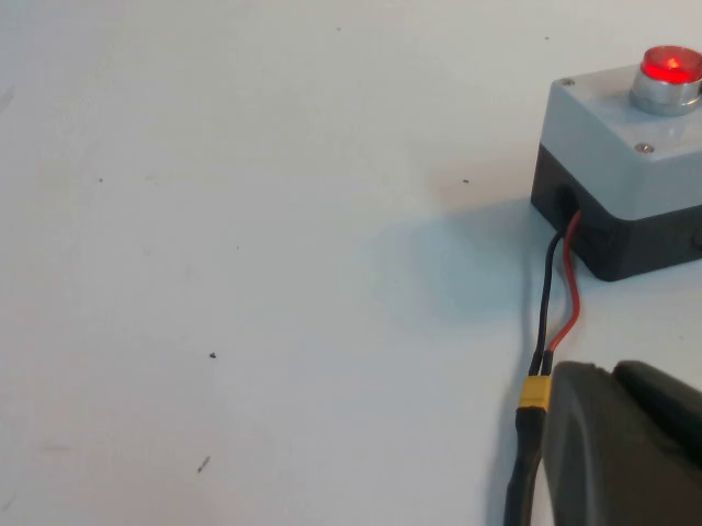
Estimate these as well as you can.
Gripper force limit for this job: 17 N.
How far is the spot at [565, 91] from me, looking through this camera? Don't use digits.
Twelve inches
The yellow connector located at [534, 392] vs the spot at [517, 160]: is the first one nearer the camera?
Yes
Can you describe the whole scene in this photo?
A pale, mostly bare surface with a few dark specks and marks fills most of the view. On the right is a grey and black box with a glowing red button or light on top, and a red and a black wire run from it to a yellow connector. Dark gripper parts show at the bottom right corner.
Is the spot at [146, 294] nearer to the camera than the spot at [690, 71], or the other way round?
The spot at [690, 71]
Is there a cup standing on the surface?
No, there is no cup.
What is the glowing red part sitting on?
It is on top of the grey and black box.
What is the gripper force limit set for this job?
17 N
